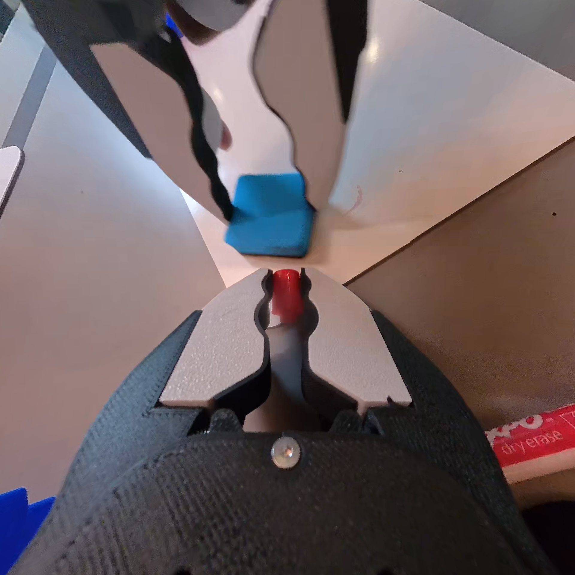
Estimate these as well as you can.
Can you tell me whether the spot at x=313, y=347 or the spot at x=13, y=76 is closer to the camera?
spot at x=313, y=347

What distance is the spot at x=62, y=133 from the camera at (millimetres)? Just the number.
280

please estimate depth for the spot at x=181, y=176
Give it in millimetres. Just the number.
122

